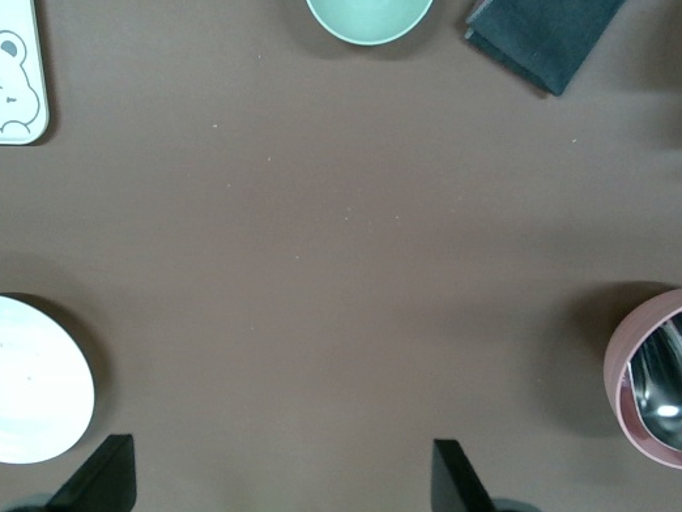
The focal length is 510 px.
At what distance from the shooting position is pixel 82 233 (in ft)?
1.839

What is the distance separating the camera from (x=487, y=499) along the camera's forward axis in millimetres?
116

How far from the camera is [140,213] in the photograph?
1.817 feet

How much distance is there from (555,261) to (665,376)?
0.163m

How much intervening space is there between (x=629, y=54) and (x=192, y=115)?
0.441m

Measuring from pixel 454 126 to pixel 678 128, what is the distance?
22.8cm

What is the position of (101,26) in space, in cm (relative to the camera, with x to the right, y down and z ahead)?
(-24.1, -23.1, 50.0)

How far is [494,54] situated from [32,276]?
0.562 meters

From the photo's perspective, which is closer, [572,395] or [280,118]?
[280,118]

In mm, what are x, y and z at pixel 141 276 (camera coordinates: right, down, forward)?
(-231, 23, 574)

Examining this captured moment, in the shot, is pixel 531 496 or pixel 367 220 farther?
pixel 531 496

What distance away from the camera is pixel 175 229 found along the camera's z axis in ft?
1.833

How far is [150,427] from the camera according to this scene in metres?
0.632

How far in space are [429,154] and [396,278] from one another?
0.140 m

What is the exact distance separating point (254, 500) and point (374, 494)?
0.526ft

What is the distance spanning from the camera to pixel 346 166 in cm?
53.9

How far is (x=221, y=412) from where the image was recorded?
0.624 metres

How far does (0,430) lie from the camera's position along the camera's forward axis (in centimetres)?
61.1

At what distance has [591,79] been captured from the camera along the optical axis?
1.689ft

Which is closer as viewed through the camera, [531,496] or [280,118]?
[280,118]

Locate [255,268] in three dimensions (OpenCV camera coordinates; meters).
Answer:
(-0.097, 0.014, 0.571)

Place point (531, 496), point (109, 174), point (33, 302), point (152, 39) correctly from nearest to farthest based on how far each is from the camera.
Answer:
1. point (152, 39)
2. point (109, 174)
3. point (33, 302)
4. point (531, 496)

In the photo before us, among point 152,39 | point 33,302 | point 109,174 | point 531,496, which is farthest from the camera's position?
point 531,496
